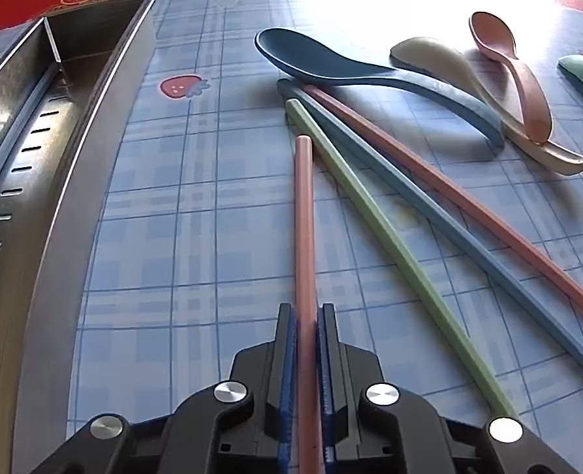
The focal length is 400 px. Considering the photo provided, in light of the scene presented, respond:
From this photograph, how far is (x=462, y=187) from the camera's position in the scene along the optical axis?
6.57 inches

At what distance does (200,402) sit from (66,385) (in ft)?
0.227

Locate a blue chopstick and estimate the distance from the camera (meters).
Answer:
(454, 228), 0.148 meters

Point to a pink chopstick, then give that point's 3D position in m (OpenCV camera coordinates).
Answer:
[305, 223], at (0.005, -0.005, 0.149)

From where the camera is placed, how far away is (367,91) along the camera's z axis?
0.209 meters

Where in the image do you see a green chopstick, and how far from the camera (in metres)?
(393, 249), 0.145 metres

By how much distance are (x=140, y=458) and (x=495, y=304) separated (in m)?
0.125

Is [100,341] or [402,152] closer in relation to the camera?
[100,341]

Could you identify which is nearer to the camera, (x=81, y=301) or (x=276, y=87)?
(x=81, y=301)

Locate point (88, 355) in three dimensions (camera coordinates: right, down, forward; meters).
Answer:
(-0.070, 0.042, 0.123)

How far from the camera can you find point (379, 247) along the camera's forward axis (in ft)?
0.489

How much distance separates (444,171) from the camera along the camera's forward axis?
173mm

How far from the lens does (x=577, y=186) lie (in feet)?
0.551

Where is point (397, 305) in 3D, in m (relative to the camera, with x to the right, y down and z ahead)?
(0.036, 0.024, 0.135)

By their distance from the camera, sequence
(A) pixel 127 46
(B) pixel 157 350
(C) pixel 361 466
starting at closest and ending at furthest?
(C) pixel 361 466 < (B) pixel 157 350 < (A) pixel 127 46

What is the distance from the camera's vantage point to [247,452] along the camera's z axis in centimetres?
6.7

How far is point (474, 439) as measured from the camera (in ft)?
0.226

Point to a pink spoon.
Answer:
[504,53]

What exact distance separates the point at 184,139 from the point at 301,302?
10.4cm

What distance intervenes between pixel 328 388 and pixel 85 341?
9.0 cm

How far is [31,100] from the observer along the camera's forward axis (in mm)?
207

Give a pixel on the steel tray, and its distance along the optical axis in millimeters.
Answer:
[99, 145], 153 millimeters

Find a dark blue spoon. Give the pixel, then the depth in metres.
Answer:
[308, 57], 0.210 metres
